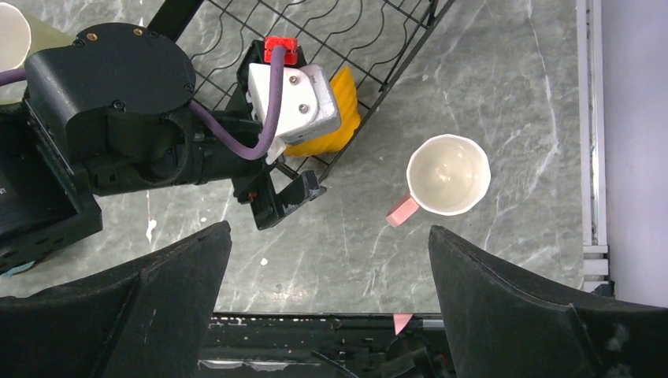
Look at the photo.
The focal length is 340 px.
Is the pink mug seen at (448, 175) over to the right of my hand?
=> yes
For alignment with the gripper, which side of the frame should the dish rack seen at (362, 35) be shifted toward?
=> left
Moving forward 0.4 m, would the gripper's fingertips go farther than the pink mug seen at (448, 175)?
=> yes
